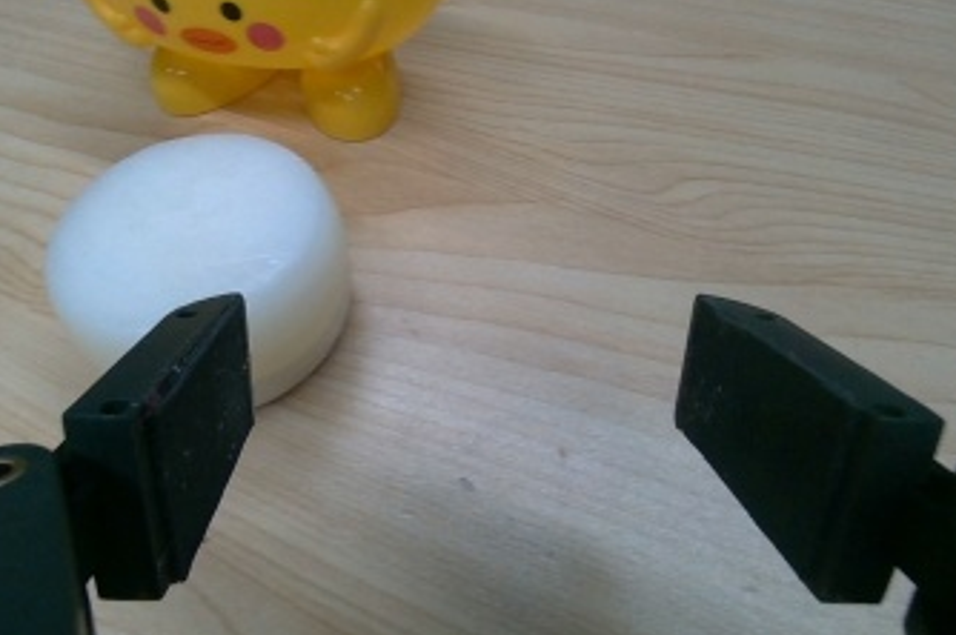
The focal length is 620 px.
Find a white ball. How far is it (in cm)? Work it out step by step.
Location: (201, 221)
Endpoints: (57, 225), (347, 290)
Size in the image = sqrt((347 - 57)**2 + (290 - 225)**2) = 297 px
True size ~ 6.6 cm
Distance = focal length * true size / size in the image = 620 * 6.6 / 297 = 13.8 cm
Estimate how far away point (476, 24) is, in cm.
23.7
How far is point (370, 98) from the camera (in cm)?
19.5
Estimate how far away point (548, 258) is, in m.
0.17
